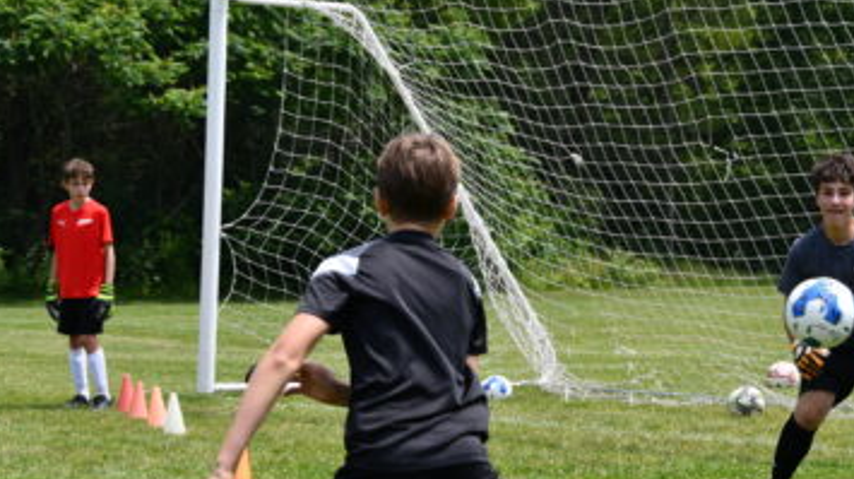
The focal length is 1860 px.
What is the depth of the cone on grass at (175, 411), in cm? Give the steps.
Opposite edges: (176, 392), (170, 435)
True span ≈ 26.3 cm
Span in the image = √((176 - 170)² + (435 - 392)²) = 43 px
Distance from the camera = focal length · true span / span in the image = 1860 · 26.3 / 43 = 1137.6 cm
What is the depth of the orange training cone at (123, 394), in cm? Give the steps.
Opposite edges: (130, 375), (121, 412)
True span ≈ 26.3 cm
Span in the image = √((130 - 121)² + (412 - 375)²) = 38 px
Distance from the camera = focal length · true span / span in the image = 1860 · 26.3 / 38 = 1287.3 cm
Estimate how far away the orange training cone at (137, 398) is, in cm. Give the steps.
Opposite edges: (138, 380), (138, 419)
True span ≈ 26.2 cm
Span in the image = 419 - 380 = 39 px
Distance from the camera = focal length · true span / span in the image = 1860 · 26.2 / 39 = 1249.5 cm
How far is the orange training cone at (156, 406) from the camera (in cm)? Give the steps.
Opposite edges: (159, 386), (154, 427)
True span ≈ 26.6 cm
Span in the image = √((159 - 154)² + (427 - 386)²) = 41 px
Distance from the camera = focal length · true span / span in the image = 1860 · 26.6 / 41 = 1206.7 cm
